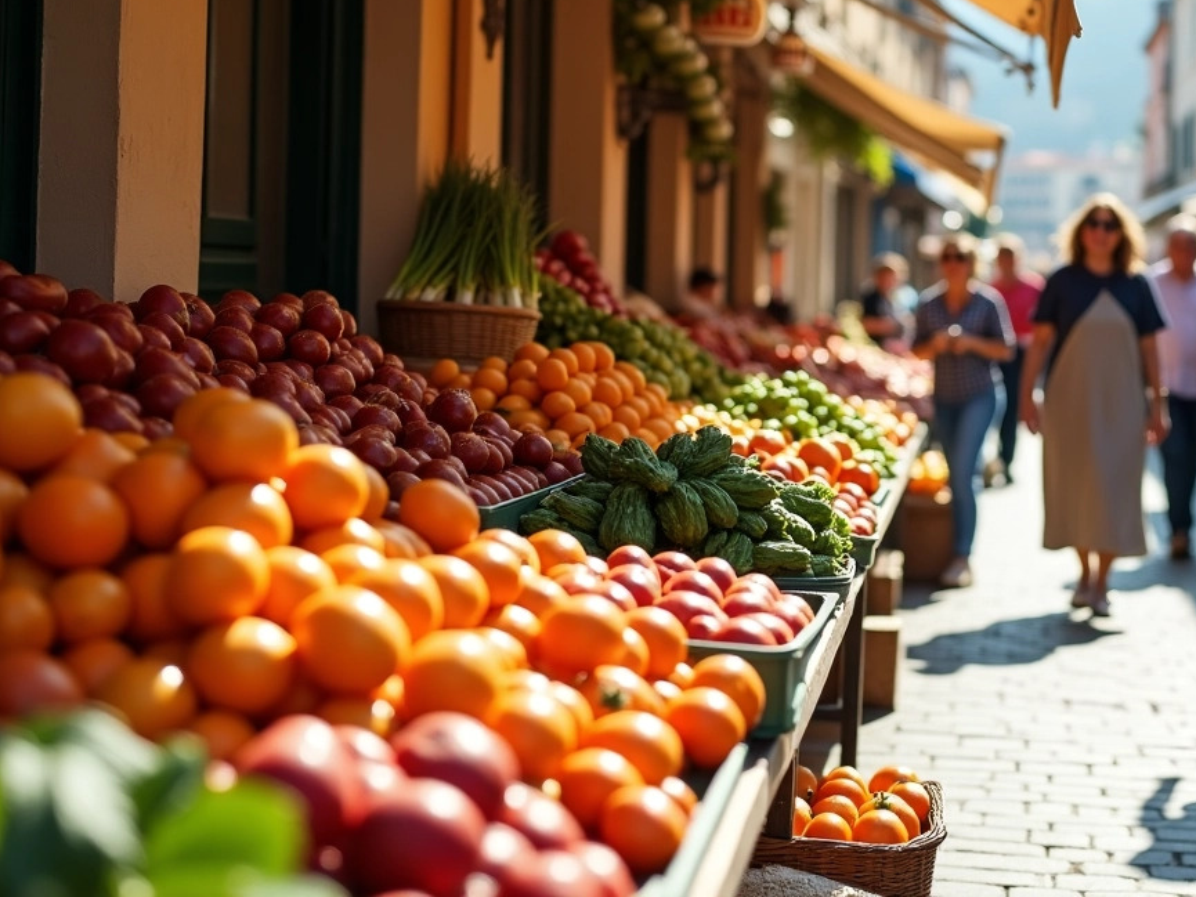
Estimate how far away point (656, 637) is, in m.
3.04
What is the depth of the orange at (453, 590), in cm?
280.1
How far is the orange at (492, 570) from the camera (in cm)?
300.6
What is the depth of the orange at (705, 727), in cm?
280.7
